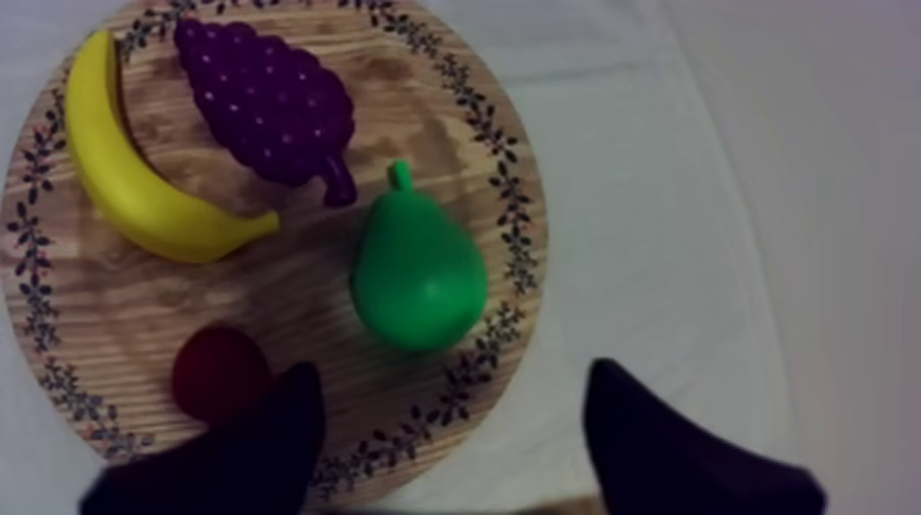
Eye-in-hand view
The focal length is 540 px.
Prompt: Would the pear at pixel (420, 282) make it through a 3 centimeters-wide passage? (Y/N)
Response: N

